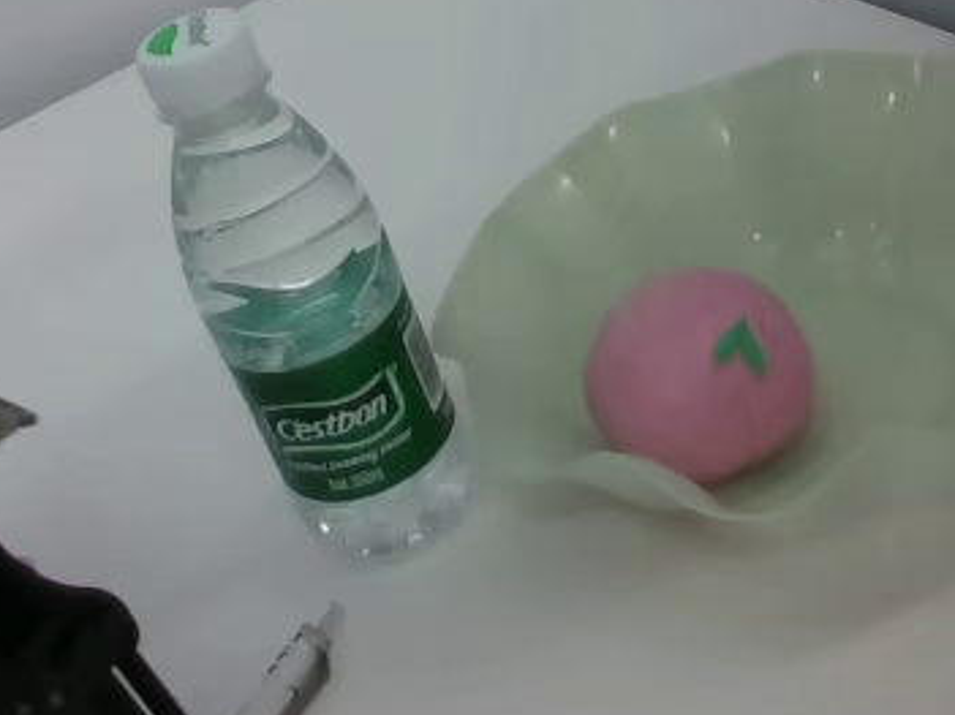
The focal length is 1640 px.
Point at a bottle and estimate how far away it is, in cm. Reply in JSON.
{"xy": [303, 308], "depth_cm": 46.5}
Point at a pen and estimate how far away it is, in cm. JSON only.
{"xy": [278, 697], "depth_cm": 47.2}
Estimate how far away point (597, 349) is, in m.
0.492
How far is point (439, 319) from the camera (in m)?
0.517
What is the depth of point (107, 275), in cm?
72.2
